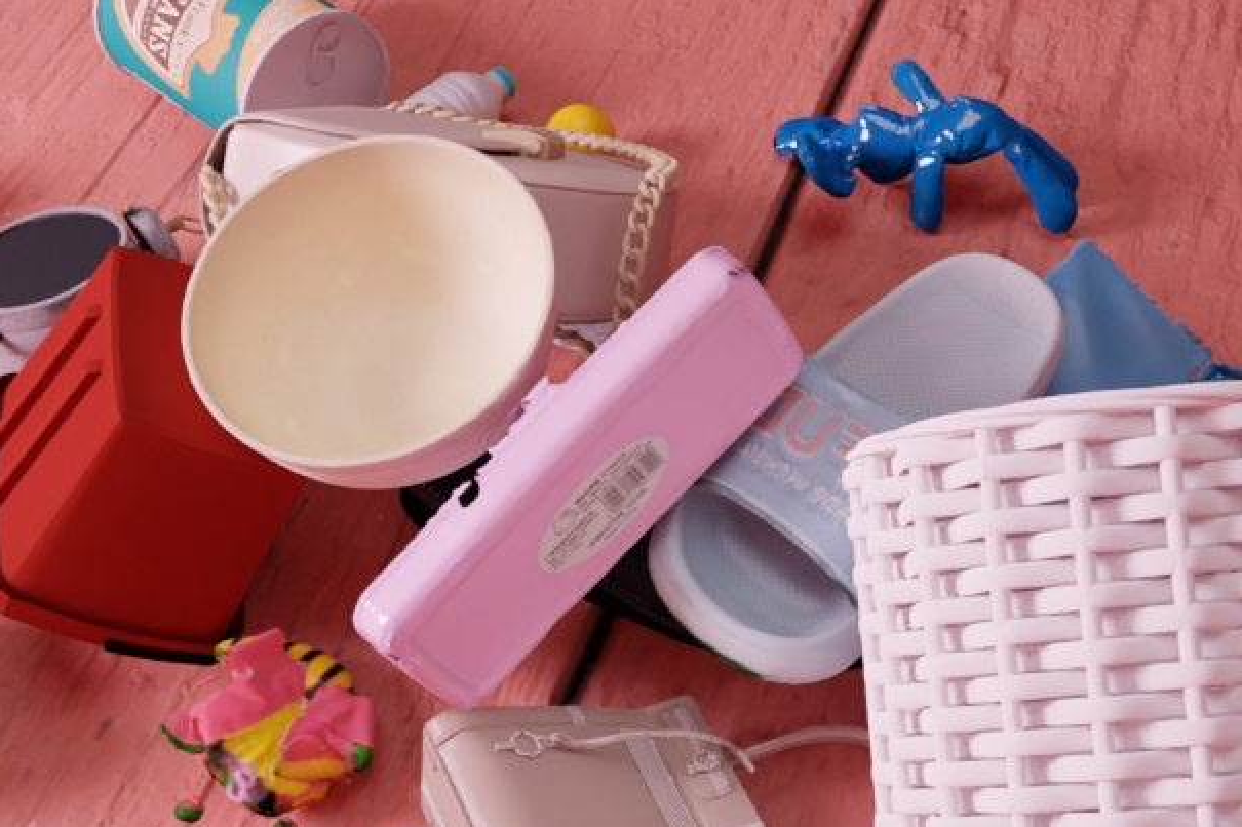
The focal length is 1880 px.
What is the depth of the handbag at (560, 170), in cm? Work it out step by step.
Edge pixels: (204, 158), (666, 251)
Real size ≈ 22.8 cm
Size in pixels = √((666 − 204)² + (251 − 158)²) = 471 px
Distance from the camera = focal length × real size ÷ size in pixels = 1880 × 22.8 ÷ 471 = 91.0 cm
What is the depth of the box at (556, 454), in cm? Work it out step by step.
Edge pixels: (762, 286), (393, 666)
Real size ≈ 21.2 cm
Size in pixels = √((762 − 393)² + (666 − 286)²) = 530 px
Distance from the camera = focal length × real size ÷ size in pixels = 1880 × 21.2 ÷ 530 = 75.2 cm
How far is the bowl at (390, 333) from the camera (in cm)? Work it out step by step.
Edge pixels: (182, 319), (555, 319)
Real size ≈ 15.1 cm
Size in pixels = 555 − 182 = 373 px
Distance from the camera = focal length × real size ÷ size in pixels = 1880 × 15.1 ÷ 373 = 76.1 cm
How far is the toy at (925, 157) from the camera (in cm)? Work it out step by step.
Edge pixels: (776, 134), (1076, 216)
Real size ≈ 16.8 cm
Size in pixels = √((1076 − 776)² + (216 − 134)²) = 311 px
Distance from the camera = focal length × real size ÷ size in pixels = 1880 × 16.8 ÷ 311 = 101.6 cm
